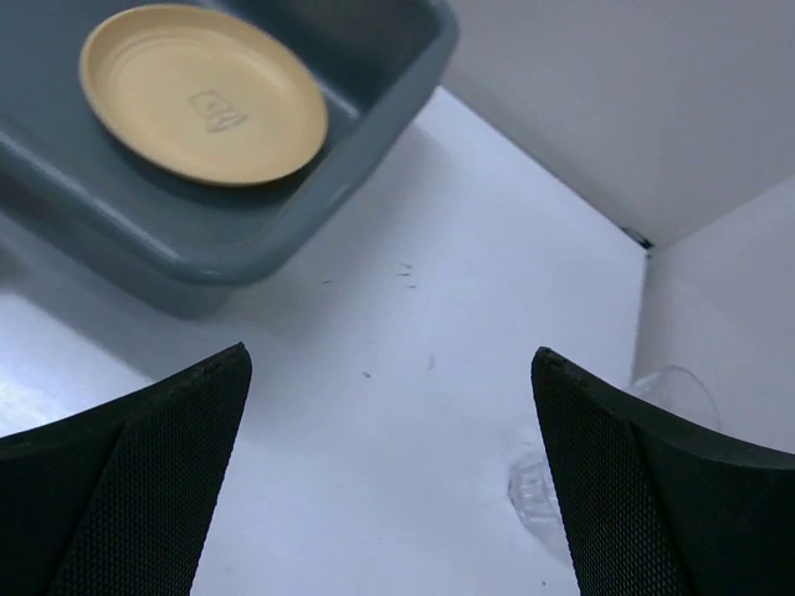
Input: In the image, should the plate @ (x=194, y=87) move up or down to reach the tray @ (x=178, y=241)?
[A] up
[B] down
Output: B
Input: Can you confirm whether the gripper is to the right of the plate @ (x=194, y=87)?
[A] No
[B] Yes
Output: B
Input: With the plate @ (x=194, y=87) as the destination, does the tray @ (x=178, y=241) travel closer to the camera or farther from the camera?
[A] closer
[B] farther
Output: B
Input: Select left or right: where is the tray @ (x=178, y=241) relative to the gripper in the picture?
[A] right
[B] left
Output: B
